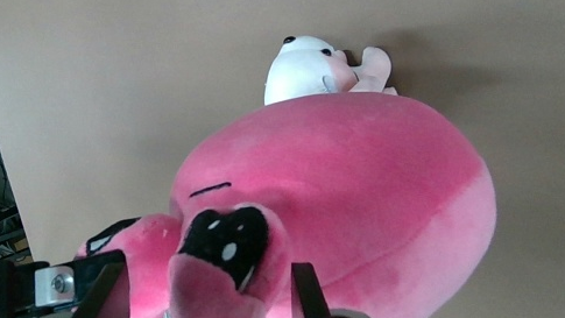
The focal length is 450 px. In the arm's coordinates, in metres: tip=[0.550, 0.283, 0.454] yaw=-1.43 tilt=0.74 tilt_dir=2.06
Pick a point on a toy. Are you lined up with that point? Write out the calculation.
Toy: at (351, 186)
Going straight down, the gripper lands at: (208, 282)
Offset right in the image ≈ 0.017 m
Offset up in the image ≈ 0.011 m
Image right, in the arm's axes = (cos(yaw), sin(yaw)) = (cos(-1.43), sin(-1.43)) = (0.140, -0.990)
Image up, in the arm's axes = (-sin(yaw), cos(yaw)) = (0.990, 0.140)
Move = offset right · image right + offset up · image up = 0.017 · (0.140, -0.990) + 0.011 · (0.990, 0.140) = (0.013, -0.015) m
Target = tip + move = (0.550, 0.283) + (0.013, -0.015) = (0.563, 0.268) m
Distance to move = √(0.013² + (-0.015)²) = 0.01985 m
Lined up (within 0.02 m)? 0.01985 < 0.02, so yes
